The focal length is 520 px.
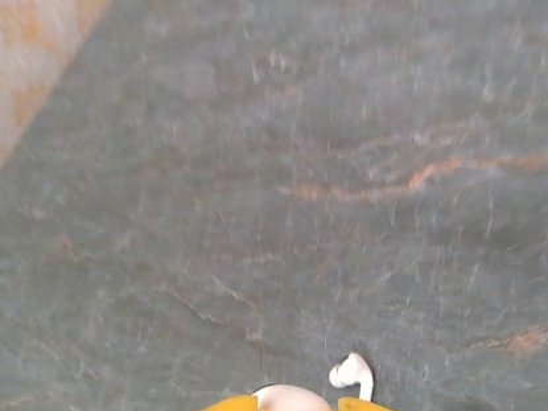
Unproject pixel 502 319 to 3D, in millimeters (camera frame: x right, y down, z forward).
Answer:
(116, 58, 254)

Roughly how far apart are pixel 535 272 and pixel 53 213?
411mm

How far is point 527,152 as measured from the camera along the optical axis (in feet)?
0.935

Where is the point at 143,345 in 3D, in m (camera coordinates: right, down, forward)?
(-0.092, 0.099, 0.366)

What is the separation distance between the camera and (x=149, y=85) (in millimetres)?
498

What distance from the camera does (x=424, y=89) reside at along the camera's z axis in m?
0.338

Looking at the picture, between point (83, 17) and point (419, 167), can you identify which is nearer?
point (419, 167)

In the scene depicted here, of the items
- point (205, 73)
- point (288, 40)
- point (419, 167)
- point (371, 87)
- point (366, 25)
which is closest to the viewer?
point (419, 167)

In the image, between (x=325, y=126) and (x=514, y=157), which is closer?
(x=514, y=157)

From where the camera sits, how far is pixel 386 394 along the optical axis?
267 mm

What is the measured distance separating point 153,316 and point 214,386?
0.078 m

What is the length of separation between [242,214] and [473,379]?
191 millimetres

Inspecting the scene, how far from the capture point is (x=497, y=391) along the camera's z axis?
0.241 m

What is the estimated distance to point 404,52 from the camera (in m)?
0.360

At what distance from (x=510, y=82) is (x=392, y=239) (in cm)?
12.0

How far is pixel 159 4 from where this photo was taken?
55.2cm

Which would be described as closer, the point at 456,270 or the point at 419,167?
the point at 456,270

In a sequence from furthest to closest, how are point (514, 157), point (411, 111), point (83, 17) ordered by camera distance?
1. point (83, 17)
2. point (411, 111)
3. point (514, 157)

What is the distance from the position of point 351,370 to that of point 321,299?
5.1 cm

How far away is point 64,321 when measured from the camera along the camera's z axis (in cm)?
41.9

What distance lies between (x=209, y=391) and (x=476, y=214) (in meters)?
0.195

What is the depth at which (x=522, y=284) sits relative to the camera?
10.10 inches

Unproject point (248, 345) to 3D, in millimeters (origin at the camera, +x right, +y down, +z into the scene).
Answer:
(-16, 88, 322)
